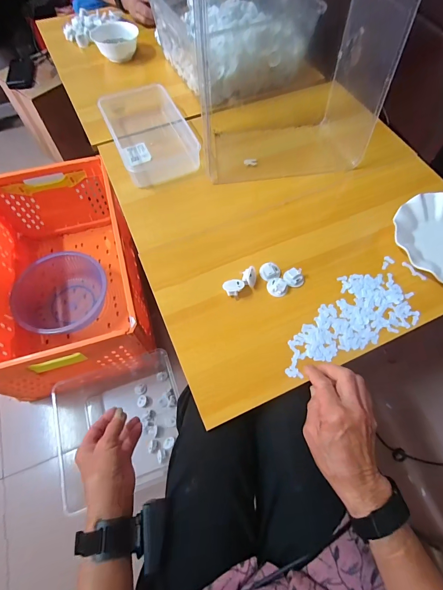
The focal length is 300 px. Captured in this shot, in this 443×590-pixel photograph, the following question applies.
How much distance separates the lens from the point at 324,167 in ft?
1.991

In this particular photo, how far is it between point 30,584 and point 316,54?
1.564 m

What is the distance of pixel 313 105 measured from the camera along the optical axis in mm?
716

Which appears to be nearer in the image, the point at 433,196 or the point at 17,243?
the point at 433,196

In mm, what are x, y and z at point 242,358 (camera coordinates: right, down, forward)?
(30, 91, 429)

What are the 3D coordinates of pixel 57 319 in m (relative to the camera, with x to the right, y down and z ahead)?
(-0.537, 0.080, 0.977)

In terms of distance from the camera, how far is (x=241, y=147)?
0.616 m

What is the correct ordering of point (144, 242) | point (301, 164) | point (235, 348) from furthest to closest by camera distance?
point (301, 164)
point (144, 242)
point (235, 348)

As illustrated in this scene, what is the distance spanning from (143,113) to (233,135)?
0.681 ft

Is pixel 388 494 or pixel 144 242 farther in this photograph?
pixel 144 242

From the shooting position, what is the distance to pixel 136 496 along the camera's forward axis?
67.7cm

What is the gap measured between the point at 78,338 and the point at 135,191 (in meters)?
0.599

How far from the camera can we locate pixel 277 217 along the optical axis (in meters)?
0.540

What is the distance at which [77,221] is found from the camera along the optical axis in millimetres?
1109

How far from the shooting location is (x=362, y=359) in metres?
0.909

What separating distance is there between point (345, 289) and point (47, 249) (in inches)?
43.36

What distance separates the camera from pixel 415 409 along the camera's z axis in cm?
86.3

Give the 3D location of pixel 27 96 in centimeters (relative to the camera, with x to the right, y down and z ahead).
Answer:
(-67.0, -68.5, 102.8)

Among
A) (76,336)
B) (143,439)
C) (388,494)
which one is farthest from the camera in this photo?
(76,336)

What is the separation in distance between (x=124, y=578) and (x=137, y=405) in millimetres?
531

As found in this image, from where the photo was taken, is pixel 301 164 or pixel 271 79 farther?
pixel 271 79

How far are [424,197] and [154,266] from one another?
1.627ft

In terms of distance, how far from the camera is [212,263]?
1.664 ft
